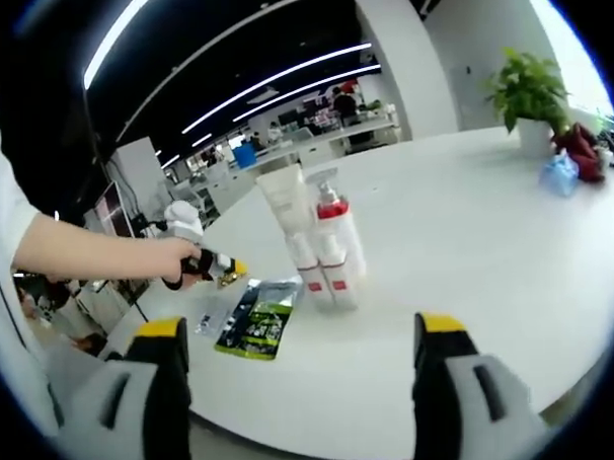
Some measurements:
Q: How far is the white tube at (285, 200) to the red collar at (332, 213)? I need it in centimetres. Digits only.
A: 6.2
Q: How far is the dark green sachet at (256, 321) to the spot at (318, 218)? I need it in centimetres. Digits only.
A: 18.5
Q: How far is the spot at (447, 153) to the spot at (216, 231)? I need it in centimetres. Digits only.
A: 93.9
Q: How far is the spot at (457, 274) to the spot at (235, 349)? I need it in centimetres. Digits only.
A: 33.0
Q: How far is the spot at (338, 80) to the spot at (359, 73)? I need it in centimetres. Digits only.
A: 62.6
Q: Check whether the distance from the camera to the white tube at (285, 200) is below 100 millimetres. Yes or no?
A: No
